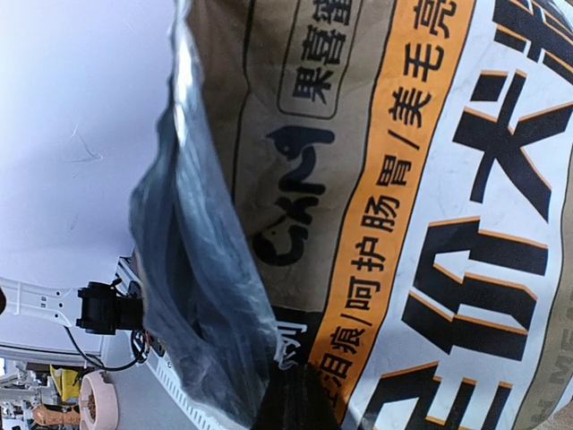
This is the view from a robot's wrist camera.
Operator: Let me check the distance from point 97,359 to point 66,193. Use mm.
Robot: 433 mm
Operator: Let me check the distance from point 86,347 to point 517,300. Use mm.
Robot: 866 mm
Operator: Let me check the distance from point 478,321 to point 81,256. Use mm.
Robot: 756 mm
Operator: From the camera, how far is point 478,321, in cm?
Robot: 7.8 cm
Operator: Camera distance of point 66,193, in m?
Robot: 0.538 m
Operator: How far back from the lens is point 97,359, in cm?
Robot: 61.9 cm
